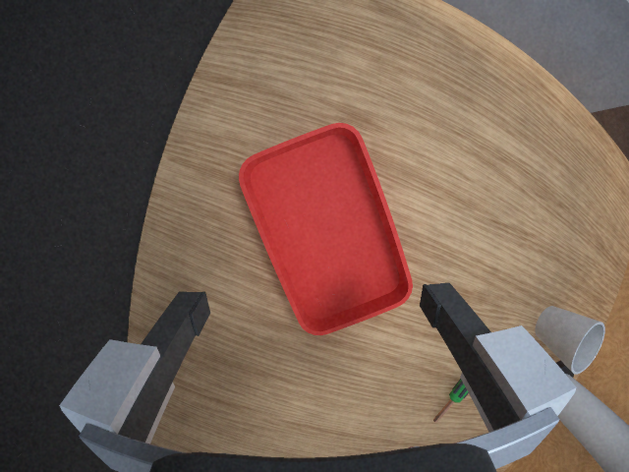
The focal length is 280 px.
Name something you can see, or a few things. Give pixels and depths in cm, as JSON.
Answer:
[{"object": "tray", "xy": [327, 228], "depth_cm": 24.9}, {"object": "screwdriver", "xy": [455, 396], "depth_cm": 26.8}, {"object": "cup", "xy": [569, 336], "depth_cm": 20.6}]

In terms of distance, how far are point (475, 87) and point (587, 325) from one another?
292mm

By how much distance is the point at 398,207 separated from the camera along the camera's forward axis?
0.818 feet

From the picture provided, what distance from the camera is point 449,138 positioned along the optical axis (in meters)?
0.24

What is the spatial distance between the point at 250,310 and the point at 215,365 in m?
0.09

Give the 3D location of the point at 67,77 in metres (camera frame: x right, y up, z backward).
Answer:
(-0.140, 0.090, -0.094)

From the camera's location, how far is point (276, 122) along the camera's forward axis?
236 millimetres

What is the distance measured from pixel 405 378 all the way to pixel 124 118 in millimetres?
372

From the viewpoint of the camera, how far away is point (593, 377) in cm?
40.9

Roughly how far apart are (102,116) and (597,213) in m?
0.57

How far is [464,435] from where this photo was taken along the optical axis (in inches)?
11.84

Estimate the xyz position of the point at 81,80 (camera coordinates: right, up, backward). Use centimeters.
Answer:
(-13.9, 9.3, -10.6)

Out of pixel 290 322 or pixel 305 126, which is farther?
pixel 290 322

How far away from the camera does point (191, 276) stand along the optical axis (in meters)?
0.26

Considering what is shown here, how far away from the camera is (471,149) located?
24.1 centimetres

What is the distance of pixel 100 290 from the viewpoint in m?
0.20

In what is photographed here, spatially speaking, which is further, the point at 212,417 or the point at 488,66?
the point at 212,417
